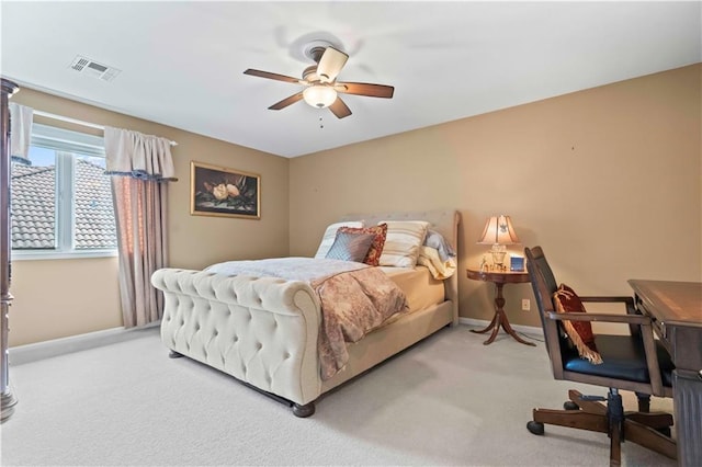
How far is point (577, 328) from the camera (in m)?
1.522
